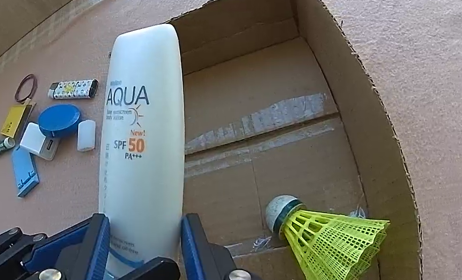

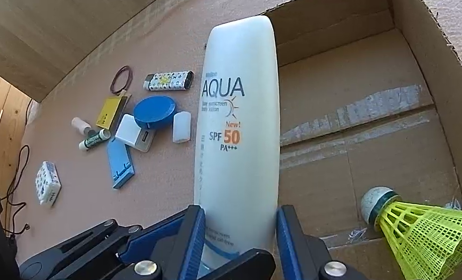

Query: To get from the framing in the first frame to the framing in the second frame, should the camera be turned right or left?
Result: left
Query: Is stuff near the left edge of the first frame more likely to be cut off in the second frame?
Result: no
